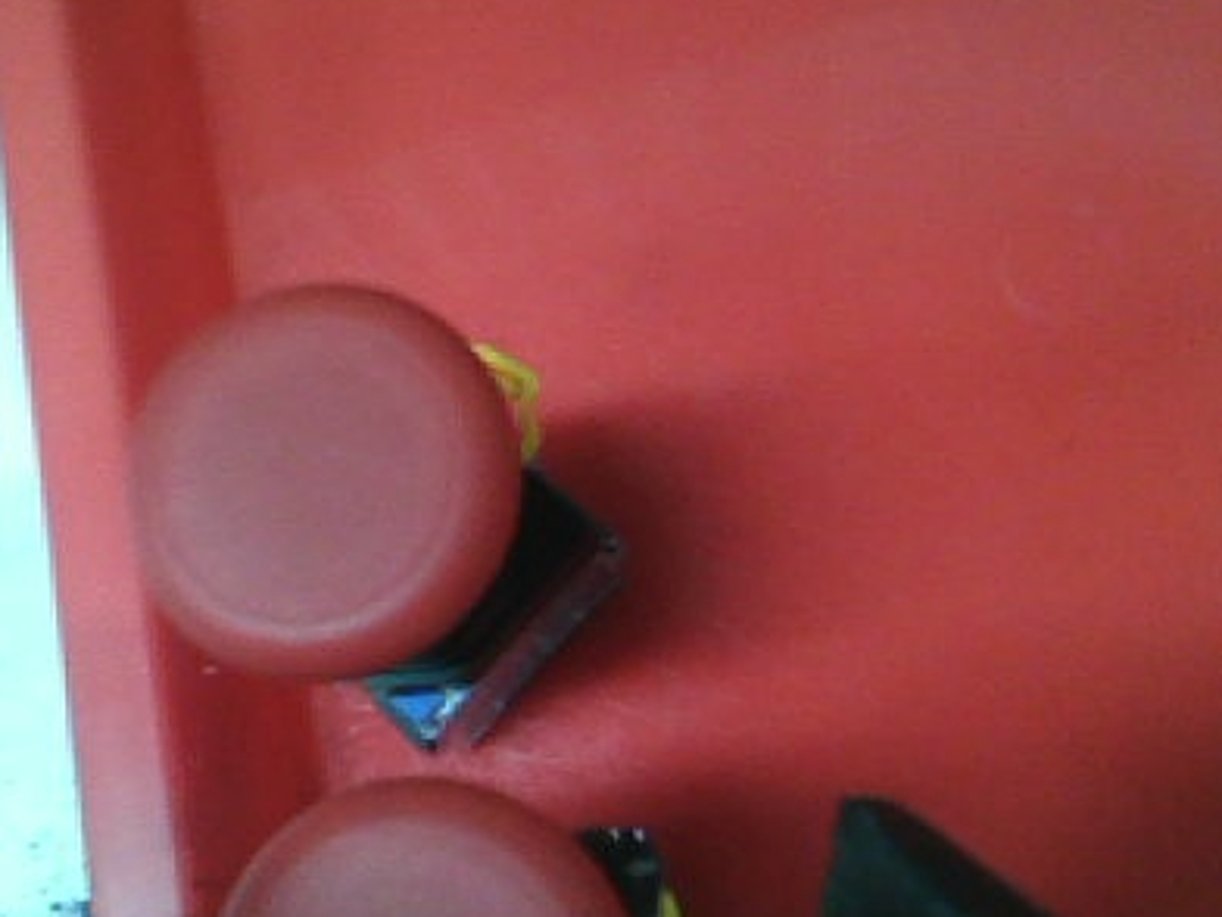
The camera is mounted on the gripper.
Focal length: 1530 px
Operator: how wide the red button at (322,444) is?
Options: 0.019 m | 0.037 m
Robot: 0.037 m
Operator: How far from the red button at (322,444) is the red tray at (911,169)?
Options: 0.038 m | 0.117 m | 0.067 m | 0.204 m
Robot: 0.117 m
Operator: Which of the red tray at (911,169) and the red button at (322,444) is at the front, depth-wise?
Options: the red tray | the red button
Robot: the red button
